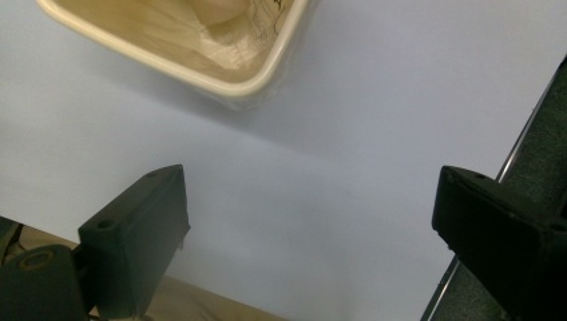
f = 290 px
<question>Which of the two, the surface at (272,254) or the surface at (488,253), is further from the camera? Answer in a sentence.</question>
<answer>The more distant is the surface at (272,254).</answer>
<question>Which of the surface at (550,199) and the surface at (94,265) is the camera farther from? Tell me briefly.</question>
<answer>The surface at (550,199).</answer>
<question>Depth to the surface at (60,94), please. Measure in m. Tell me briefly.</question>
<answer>Roughly 0.319 meters from the viewpoint.</answer>
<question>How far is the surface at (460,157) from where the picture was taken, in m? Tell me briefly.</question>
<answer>Approximately 0.354 meters.</answer>
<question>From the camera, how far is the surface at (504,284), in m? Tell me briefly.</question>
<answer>Roughly 0.069 meters.</answer>
